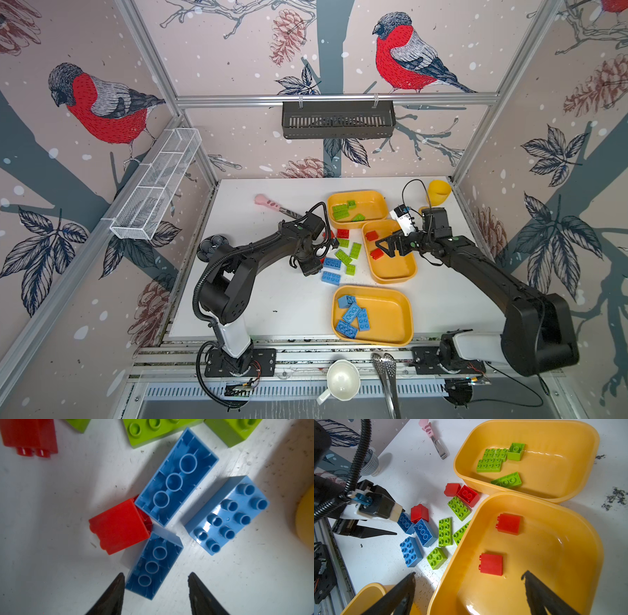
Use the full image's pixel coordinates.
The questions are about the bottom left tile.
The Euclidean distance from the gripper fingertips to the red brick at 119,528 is 5.0 cm.
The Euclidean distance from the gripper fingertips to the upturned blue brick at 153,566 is 1.3 cm.
